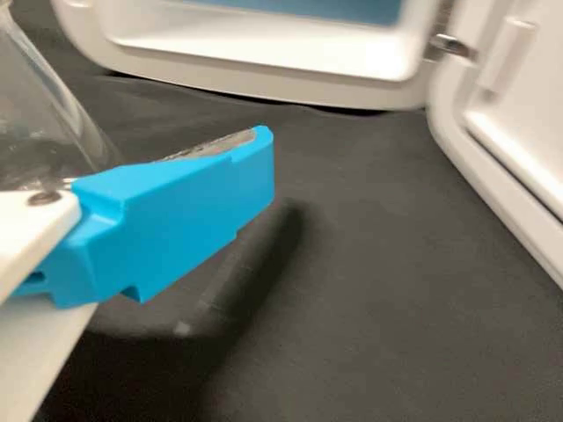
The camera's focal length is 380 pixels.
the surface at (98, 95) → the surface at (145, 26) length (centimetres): 6
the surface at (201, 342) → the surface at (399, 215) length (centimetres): 12
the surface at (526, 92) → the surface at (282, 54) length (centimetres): 15
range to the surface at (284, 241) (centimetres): 19
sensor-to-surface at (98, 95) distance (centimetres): 28
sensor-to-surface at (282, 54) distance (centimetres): 27
